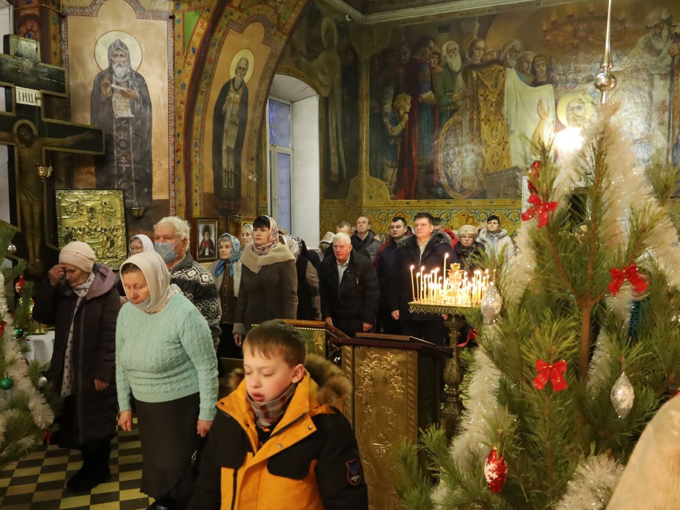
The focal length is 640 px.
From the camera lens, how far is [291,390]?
6.79 feet

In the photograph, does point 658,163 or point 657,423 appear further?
point 658,163

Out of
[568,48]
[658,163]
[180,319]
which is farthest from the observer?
[568,48]

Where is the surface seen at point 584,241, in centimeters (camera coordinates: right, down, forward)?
(72, -4, 187)

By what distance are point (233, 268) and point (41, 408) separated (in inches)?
108

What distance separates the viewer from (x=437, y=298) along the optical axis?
5.52 m

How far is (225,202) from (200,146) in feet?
2.64

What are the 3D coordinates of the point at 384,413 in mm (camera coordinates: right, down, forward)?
(245, 870, 3496)

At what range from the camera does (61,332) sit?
4.48 meters

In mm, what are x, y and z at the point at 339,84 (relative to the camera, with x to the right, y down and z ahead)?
(-9, -3589, 13747)

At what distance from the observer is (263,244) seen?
5.34 m

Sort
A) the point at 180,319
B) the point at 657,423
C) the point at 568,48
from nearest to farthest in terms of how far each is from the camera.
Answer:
the point at 657,423 → the point at 180,319 → the point at 568,48

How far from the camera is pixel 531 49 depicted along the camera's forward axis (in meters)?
13.2

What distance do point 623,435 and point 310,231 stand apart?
37.6 ft

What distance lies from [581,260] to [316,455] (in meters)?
1.01

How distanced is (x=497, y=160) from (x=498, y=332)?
475 inches

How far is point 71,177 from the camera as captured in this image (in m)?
7.27

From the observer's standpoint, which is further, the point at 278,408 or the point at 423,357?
the point at 423,357

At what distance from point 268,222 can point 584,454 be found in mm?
3785

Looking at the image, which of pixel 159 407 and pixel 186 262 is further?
pixel 186 262

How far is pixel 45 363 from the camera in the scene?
16.1ft

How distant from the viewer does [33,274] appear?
6.59 metres

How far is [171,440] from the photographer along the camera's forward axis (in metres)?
3.28
